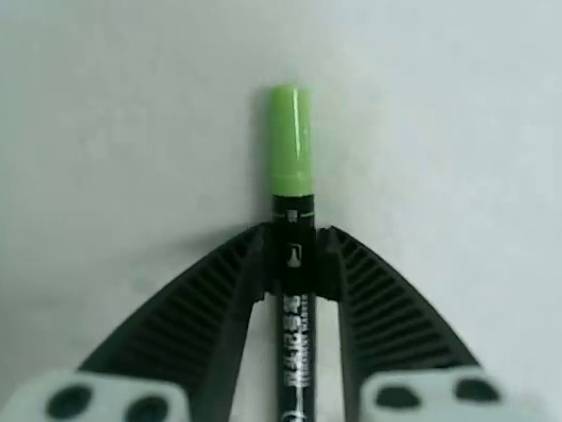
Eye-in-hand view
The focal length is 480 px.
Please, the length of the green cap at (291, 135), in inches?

1.1 inches

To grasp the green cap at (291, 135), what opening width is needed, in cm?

1.1 centimeters

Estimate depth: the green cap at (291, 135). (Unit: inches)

4.9 inches

